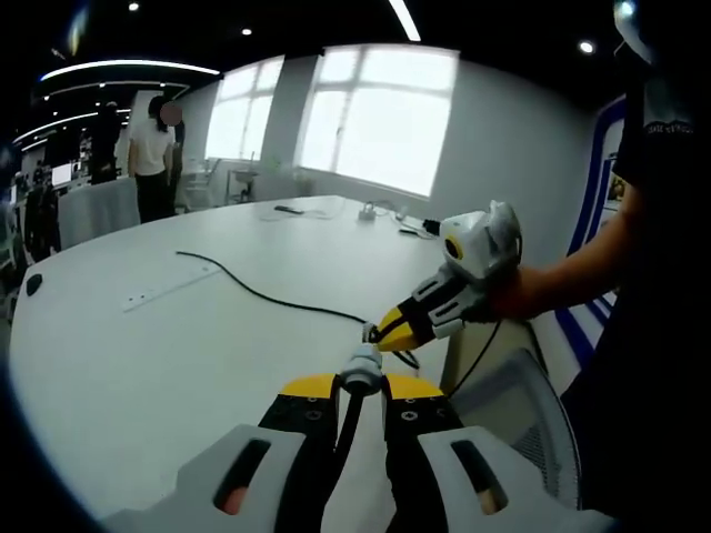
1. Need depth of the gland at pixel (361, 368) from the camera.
11.5 cm
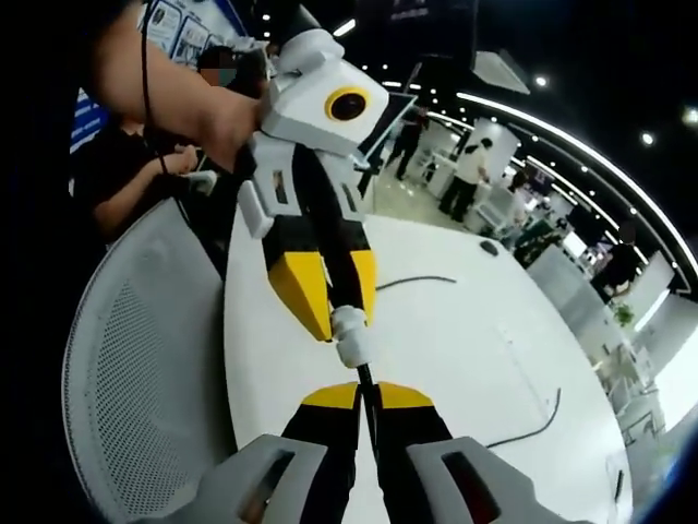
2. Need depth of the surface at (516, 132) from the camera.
369.3 cm
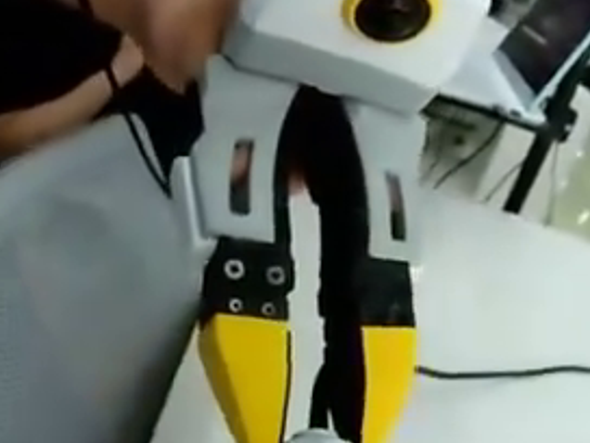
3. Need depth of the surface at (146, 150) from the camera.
33.3 cm
